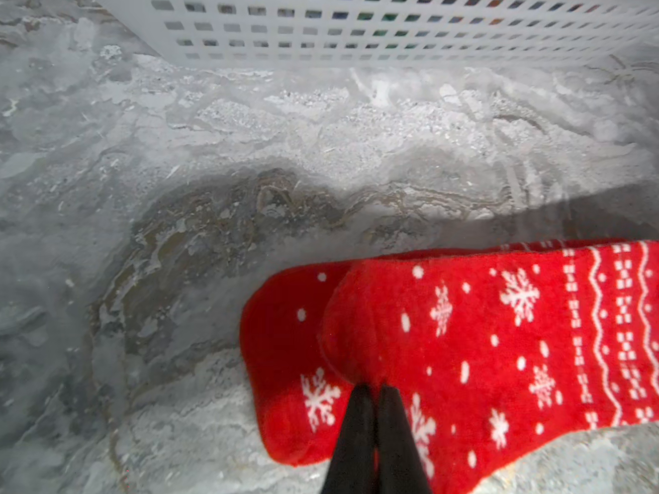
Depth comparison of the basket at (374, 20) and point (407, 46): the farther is point (407, 46).
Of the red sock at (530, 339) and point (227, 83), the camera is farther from point (227, 83).
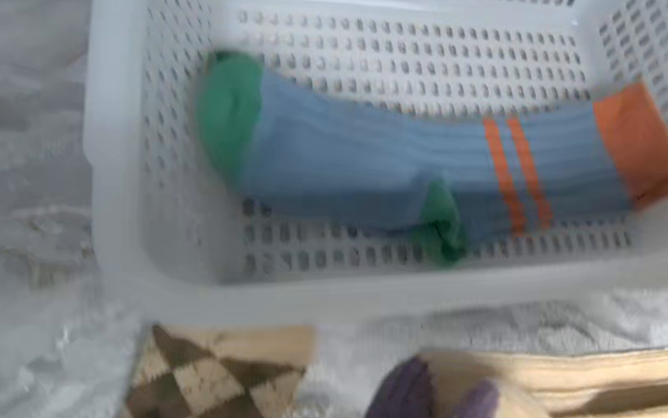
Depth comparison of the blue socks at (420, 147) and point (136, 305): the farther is the blue socks at (420, 147).
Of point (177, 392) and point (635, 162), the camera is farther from point (635, 162).
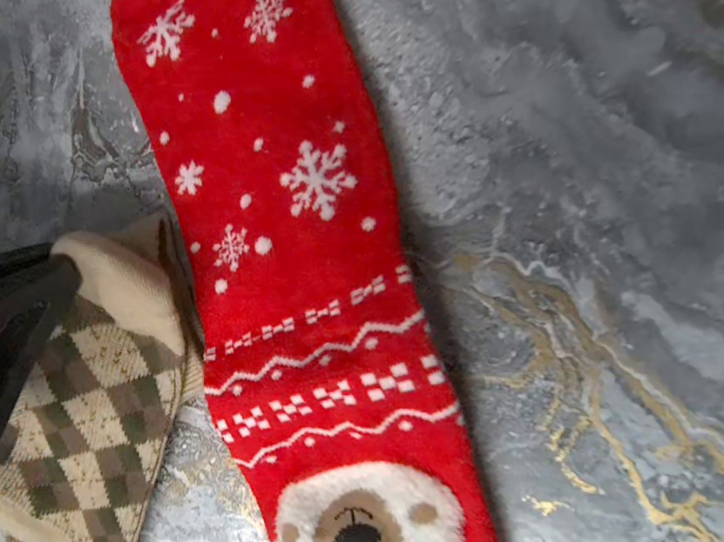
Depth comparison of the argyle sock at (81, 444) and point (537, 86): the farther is the argyle sock at (81, 444).
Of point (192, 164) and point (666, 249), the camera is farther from point (192, 164).
